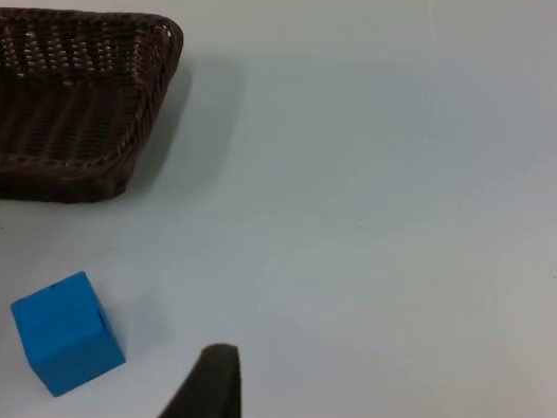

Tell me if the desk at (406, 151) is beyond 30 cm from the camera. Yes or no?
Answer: Yes.
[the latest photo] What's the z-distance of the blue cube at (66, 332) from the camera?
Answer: Approx. 38.9 cm.
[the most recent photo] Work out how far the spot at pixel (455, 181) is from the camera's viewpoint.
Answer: Approx. 51.0 cm.
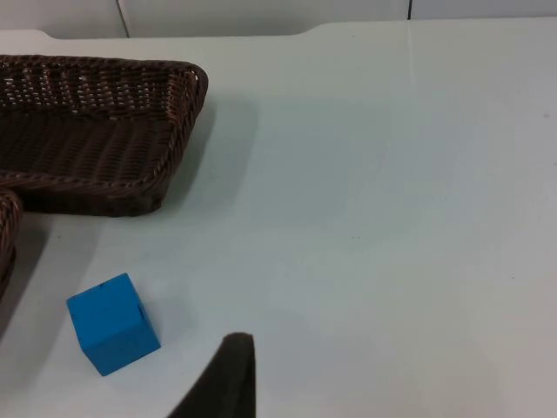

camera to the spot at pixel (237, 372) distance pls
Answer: Approx. 9.4 cm.
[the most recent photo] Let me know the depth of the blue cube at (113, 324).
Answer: Approx. 39.1 cm.
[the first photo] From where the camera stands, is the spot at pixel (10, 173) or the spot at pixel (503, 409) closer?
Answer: The spot at pixel (503, 409).
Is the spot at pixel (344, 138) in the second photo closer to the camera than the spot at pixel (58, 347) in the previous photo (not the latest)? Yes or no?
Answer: No.
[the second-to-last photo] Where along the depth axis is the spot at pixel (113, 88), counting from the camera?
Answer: Approx. 59.1 cm.
